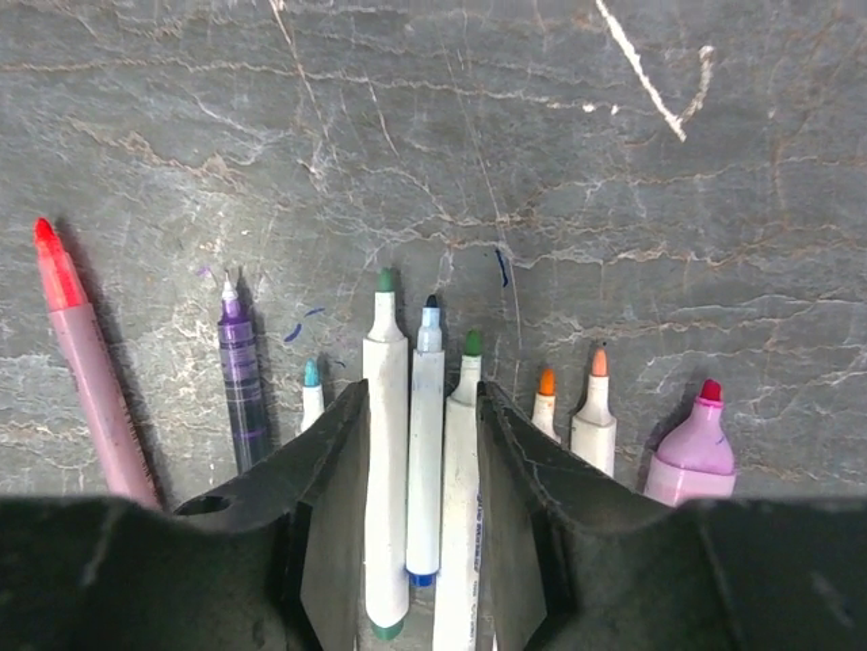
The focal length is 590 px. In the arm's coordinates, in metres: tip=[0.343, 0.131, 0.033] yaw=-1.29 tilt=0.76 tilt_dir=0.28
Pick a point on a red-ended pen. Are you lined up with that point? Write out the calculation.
Red-ended pen: at (68, 305)
Spot straight below the gripper: (424, 377)
Error right in the image ≈ -0.100 m
Error up in the image ≈ 0.021 m
Image right, in the arm's axes = (cos(yaw), sin(yaw)) = (cos(-1.29), sin(-1.29)) = (0.277, -0.961)
Image up, in the arm's axes = (-sin(yaw), cos(yaw)) = (0.961, 0.277)
Move = error right · image right + error up · image up = -0.100 · (0.277, -0.961) + 0.021 · (0.961, 0.277) = (-0.008, 0.102) m
Goal = tip + move = (0.343, 0.131) + (-0.008, 0.102) = (0.335, 0.233) m
Length of the move = √((-0.008)² + 0.102²) = 0.102 m
Lined up (within 0.02 m)? 0.102 ≥ 0.02, so no
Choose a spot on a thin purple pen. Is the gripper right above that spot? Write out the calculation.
Thin purple pen: at (236, 328)
Spot straight below the gripper: (424, 377)
Error right in the image ≈ -0.054 m
Error up in the image ≈ 0.015 m
Image right, in the arm's axes = (cos(yaw), sin(yaw)) = (cos(-1.29), sin(-1.29)) = (0.277, -0.961)
Image up, in the arm's axes = (-sin(yaw), cos(yaw)) = (0.961, 0.277)
Move = error right · image right + error up · image up = -0.054 · (0.277, -0.961) + 0.015 · (0.961, 0.277) = (-0.001, 0.056) m
Goal = tip + move = (0.343, 0.131) + (-0.001, 0.056) = (0.342, 0.187) m
Length of the move = √((-0.001)² + 0.056²) = 0.056 m
Lined up (within 0.02 m)? 0.056 ≥ 0.02, so no
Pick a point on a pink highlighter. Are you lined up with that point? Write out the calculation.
Pink highlighter: at (694, 464)
Spot straight below the gripper: (424, 377)
Error right in the image ≈ 0.077 m
Error up in the image ≈ -0.023 m
Image right, in the arm's axes = (cos(yaw), sin(yaw)) = (cos(-1.29), sin(-1.29)) = (0.277, -0.961)
Image up, in the arm's axes = (-sin(yaw), cos(yaw)) = (0.961, 0.277)
Move = error right · image right + error up · image up = 0.077 · (0.277, -0.961) + (-0.023) · (0.961, 0.277) = (-0.001, -0.080) m
Goal = tip + move = (0.343, 0.131) + (-0.001, -0.080) = (0.342, 0.051) m
Length of the move = √((-0.001)² + (-0.080)²) = 0.080 m
Lined up (within 0.02 m)? 0.080 ≥ 0.02, so no
